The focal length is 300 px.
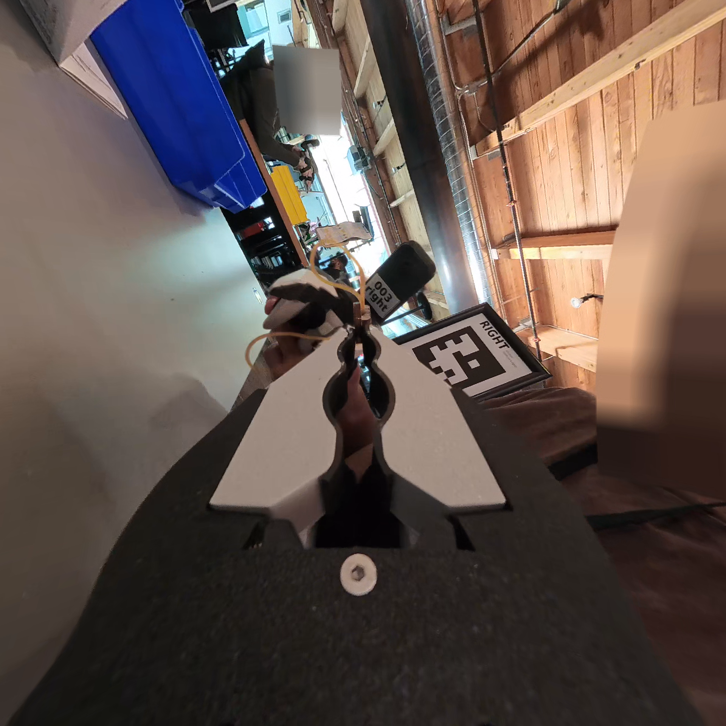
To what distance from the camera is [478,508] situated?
6.4 centimetres

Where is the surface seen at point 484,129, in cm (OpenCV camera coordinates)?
(148.5, -284.8, 372.1)

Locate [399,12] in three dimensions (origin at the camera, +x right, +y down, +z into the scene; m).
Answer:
(0.406, -3.905, 3.391)

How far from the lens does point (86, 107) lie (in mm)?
264

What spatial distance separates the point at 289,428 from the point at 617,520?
31.2cm

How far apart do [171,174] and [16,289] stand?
0.336m

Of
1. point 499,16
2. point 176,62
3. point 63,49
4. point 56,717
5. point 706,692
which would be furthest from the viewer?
point 499,16

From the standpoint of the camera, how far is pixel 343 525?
26.2 centimetres

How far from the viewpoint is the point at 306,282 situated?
21.4 cm

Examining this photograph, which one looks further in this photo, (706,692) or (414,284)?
(414,284)

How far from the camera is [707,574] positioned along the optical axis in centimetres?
21.7

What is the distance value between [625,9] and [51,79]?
3623mm

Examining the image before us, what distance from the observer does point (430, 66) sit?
3174mm

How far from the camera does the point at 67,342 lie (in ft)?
0.490

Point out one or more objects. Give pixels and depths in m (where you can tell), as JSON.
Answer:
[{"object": "blue bin", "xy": [177, 110], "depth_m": 0.363}, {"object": "yellow rubber band", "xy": [313, 261]}, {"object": "framed marker card", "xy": [471, 353], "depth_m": 0.684}]

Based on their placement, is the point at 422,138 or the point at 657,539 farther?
the point at 422,138

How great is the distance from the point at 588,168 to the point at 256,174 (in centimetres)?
357.5

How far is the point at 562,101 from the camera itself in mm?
2416
